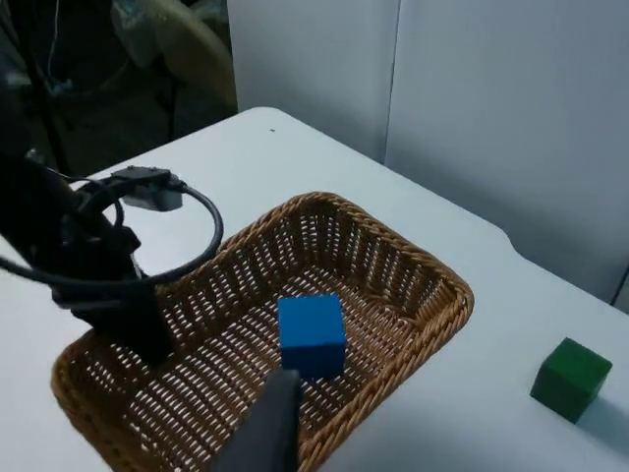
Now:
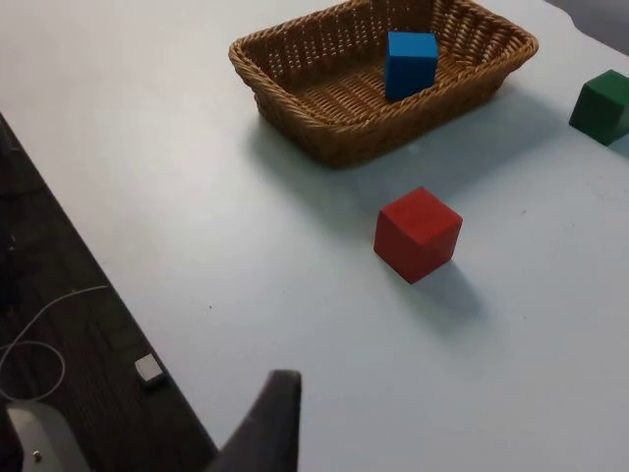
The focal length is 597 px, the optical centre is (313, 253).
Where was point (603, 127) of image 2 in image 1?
[569, 406]
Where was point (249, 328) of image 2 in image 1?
out of view
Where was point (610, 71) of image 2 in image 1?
[567, 340]
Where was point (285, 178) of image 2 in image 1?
out of view
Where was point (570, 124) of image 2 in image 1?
[531, 395]
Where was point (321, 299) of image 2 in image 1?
out of view
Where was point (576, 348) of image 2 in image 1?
out of view
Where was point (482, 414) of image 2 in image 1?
out of view
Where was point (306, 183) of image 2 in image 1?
out of view
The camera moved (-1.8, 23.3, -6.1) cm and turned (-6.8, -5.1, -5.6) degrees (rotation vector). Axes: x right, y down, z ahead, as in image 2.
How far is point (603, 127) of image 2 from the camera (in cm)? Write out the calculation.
Same point in image 1: (569, 406)
Lens distortion: small
Corrected for the turn = (569, 406) rotated by (6.8, 5.1, 5.6) degrees = (614, 364)
Shift in y = 364 - 127 = 237 px
Pixels from centre = 364 - 253 = 111 px
Depth = (focal length * move down - pixels from centre * move ahead) / shift = (597 * 23.3 - 111 * (-6.1)) / 237 = (13910.1 - (-677.1)) / 237 = 14587.2 / 237 = 61.5 cm
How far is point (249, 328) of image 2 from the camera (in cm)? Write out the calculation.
Same point in image 1: out of view, so can't triangulate
Depth: about 46.2 cm
